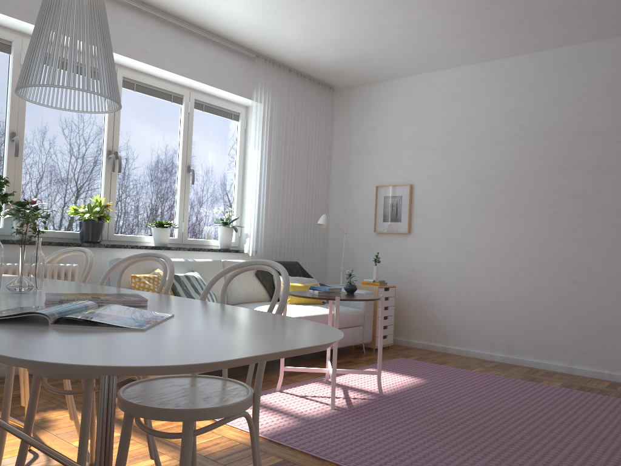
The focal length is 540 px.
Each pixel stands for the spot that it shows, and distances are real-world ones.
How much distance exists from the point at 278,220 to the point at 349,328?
1.44 metres

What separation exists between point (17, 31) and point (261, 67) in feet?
7.24

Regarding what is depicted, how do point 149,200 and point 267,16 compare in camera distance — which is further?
point 149,200

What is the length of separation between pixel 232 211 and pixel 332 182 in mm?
1416

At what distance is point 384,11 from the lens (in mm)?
4324

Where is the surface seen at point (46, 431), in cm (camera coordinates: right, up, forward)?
(-131, -94, 268)

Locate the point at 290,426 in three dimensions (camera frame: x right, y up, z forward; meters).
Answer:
(-0.11, -0.99, 2.90)

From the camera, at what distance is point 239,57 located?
5274 mm

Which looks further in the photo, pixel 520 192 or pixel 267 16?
pixel 520 192

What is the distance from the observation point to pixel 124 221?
4.64 meters

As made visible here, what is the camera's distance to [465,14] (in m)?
4.30

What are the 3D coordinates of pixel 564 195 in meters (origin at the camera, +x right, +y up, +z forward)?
(2.26, 0.42, 4.79)

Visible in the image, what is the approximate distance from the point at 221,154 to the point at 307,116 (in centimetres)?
115

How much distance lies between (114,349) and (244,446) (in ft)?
6.05

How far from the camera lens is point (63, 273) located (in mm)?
3757

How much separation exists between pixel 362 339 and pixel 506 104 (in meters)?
2.63

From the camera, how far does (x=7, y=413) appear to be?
87.4 inches

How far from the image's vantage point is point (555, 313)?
15.7ft

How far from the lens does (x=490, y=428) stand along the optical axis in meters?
3.03

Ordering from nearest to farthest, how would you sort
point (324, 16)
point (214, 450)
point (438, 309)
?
point (214, 450) < point (324, 16) < point (438, 309)

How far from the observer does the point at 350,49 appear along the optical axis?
516cm

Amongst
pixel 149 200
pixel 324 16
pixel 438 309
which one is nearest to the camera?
pixel 324 16

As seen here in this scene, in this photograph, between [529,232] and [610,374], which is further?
[529,232]
